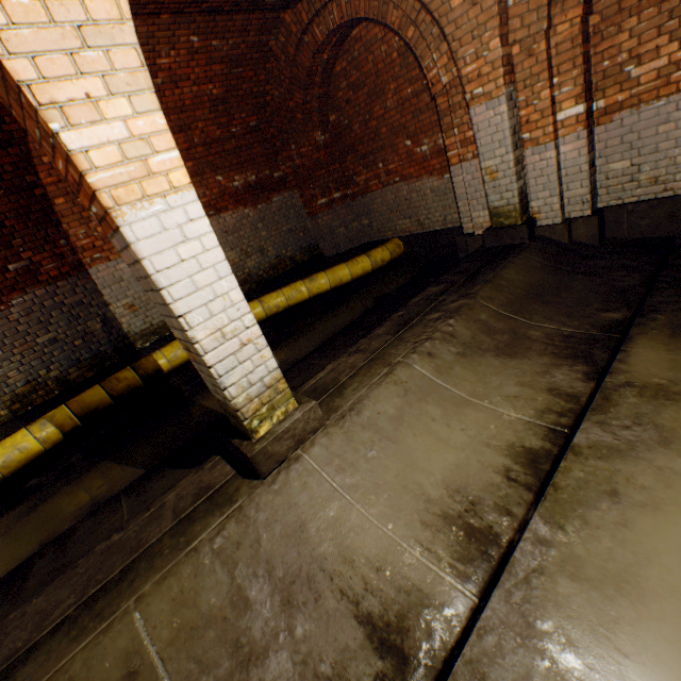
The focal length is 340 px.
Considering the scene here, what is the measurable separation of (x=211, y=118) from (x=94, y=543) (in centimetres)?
677

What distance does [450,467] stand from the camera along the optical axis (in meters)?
2.32

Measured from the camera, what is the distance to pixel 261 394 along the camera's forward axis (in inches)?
96.1

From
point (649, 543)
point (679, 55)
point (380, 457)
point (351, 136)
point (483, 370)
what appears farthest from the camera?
point (351, 136)

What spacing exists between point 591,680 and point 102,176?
315cm

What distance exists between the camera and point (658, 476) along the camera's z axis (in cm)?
197

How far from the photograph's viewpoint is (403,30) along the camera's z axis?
189 inches

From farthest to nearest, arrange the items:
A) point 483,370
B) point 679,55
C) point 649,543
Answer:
point 679,55
point 483,370
point 649,543

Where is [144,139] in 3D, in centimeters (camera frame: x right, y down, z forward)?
(-104, -106, 180)

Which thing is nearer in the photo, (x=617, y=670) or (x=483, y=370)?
(x=617, y=670)

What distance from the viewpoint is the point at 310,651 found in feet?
5.51

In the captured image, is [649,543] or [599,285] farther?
[599,285]

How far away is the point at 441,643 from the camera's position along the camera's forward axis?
1564 millimetres

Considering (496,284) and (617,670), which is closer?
(617,670)

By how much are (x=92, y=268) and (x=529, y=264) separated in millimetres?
6703

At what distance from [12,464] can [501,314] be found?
20.3 ft

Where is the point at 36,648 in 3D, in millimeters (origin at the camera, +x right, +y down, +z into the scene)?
(-1677, 1701, 1880)

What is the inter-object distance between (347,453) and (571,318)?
2590 millimetres

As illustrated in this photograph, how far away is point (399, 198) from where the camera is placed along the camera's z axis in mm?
7012

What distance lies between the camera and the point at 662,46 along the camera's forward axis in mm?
3484

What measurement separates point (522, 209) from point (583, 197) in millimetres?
686

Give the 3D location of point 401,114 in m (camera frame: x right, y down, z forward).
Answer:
(1.09, -4.02, 6.06)

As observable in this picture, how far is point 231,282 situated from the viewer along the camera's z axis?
2213 millimetres
